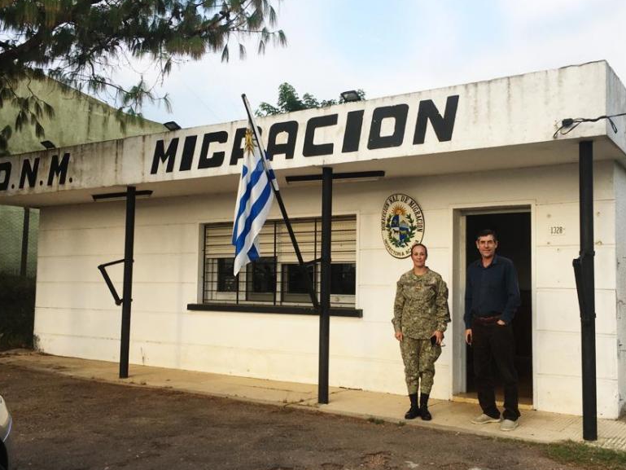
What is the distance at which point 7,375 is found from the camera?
8673 millimetres

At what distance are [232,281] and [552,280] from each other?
4552 mm

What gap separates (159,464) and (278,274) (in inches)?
161

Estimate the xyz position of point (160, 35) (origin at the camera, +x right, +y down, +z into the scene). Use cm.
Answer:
(-207, -271, 864)

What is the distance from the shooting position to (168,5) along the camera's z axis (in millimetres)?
8545

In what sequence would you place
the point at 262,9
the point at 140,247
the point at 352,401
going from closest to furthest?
1. the point at 352,401
2. the point at 262,9
3. the point at 140,247

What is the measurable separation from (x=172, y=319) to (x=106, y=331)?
1.55 metres

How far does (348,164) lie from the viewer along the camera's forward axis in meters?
6.78

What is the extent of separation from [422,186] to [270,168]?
183 centimetres

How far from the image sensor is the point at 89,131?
17.0m

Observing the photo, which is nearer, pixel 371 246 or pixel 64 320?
pixel 371 246

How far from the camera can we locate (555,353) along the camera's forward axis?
6328mm

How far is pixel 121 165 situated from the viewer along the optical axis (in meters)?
8.64

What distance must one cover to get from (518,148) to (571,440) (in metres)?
2.64

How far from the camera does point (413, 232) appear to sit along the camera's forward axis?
289 inches

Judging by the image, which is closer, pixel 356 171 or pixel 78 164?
pixel 356 171

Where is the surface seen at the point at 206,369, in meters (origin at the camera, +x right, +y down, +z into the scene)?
(-1.52, 1.91, 8.94)

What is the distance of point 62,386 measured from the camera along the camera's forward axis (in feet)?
26.2

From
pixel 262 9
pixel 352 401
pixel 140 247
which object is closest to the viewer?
pixel 352 401

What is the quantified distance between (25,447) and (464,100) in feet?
16.3

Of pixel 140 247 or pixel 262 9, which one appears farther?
pixel 140 247

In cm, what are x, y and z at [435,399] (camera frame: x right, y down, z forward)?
(137, 184, 693)

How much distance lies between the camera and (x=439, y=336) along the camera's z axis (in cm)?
588
